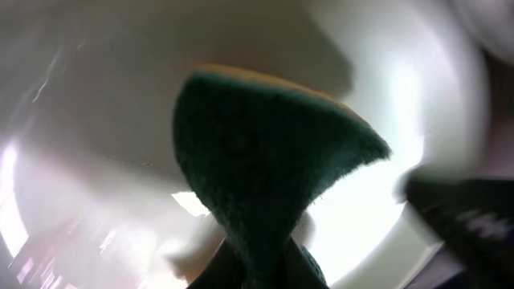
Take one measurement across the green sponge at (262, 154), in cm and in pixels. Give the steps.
Real span ≈ 5.1 cm
Endpoints: (187, 81), (311, 202)
Apparent span = √((311 - 187)² + (202 - 81)²) = 173 px
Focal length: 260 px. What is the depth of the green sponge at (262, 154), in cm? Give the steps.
Distance = focal length × real span / apparent span = 260 × 5.1 / 173 = 7.7 cm
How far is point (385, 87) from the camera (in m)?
0.105
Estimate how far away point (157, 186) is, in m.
0.098
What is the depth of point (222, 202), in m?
0.074
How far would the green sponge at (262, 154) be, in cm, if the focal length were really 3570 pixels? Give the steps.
Distance = focal length × real span / apparent span = 3570 × 5.1 / 173 = 105.2 cm
